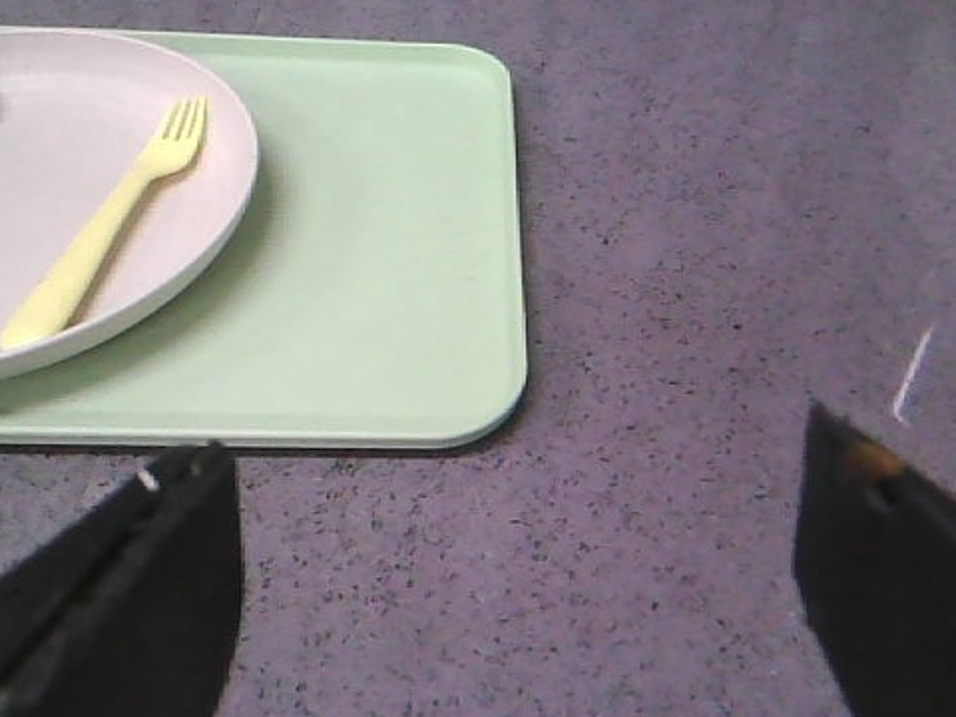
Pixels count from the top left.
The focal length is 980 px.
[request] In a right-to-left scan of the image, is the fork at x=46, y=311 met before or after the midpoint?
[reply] after
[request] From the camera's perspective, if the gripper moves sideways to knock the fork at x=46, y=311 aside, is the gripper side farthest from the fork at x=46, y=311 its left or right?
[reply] right
